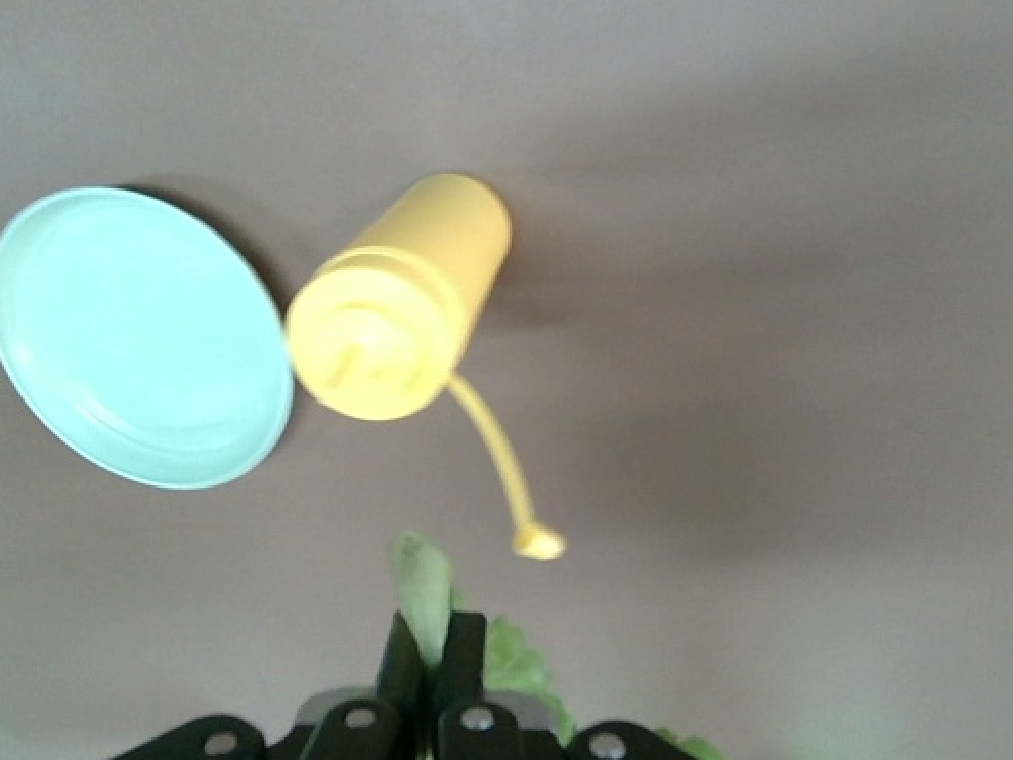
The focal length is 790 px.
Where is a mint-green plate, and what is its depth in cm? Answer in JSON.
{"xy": [142, 339], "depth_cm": 49.8}
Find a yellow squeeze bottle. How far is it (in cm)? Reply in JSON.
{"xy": [400, 300], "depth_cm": 27.9}
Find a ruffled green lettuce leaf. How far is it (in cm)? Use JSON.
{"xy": [424, 584], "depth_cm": 15.6}
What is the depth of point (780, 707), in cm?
54.8
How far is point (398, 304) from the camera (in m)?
0.280
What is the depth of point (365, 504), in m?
0.533
